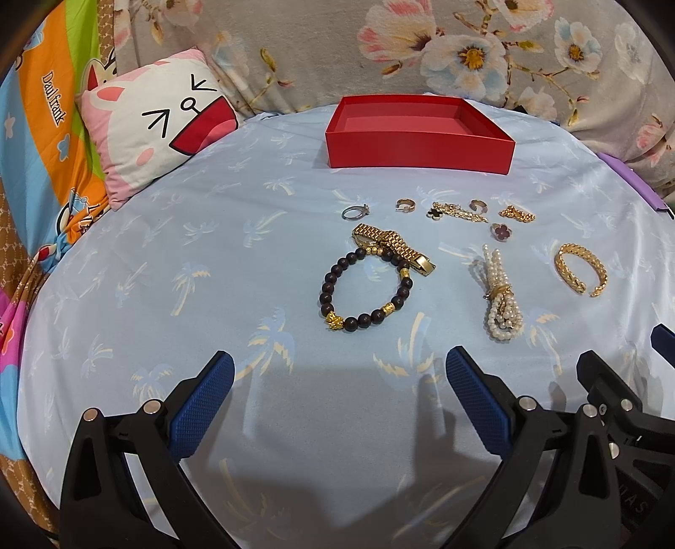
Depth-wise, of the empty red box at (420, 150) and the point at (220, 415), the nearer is the point at (220, 415).
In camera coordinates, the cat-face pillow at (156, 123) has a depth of 35.8 centimeters.
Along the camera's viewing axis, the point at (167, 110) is 36.5 centimeters out.
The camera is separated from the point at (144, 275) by 20.5 centimeters.
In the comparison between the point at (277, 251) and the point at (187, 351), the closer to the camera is the point at (187, 351).
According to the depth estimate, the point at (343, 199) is 25.1 centimeters from the camera.
